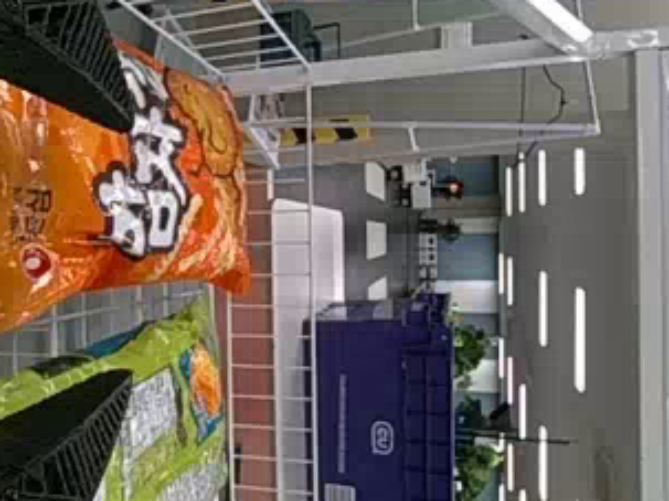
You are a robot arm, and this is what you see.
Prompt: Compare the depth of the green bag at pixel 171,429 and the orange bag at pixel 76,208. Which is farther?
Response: green bag

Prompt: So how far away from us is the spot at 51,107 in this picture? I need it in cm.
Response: 19.6

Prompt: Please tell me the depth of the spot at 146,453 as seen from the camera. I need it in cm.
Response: 26.0

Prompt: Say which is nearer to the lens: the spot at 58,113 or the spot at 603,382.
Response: spot at 58,113

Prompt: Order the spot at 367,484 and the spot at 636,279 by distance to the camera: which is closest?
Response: spot at 636,279

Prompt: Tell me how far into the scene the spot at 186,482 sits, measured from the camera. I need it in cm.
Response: 30.8

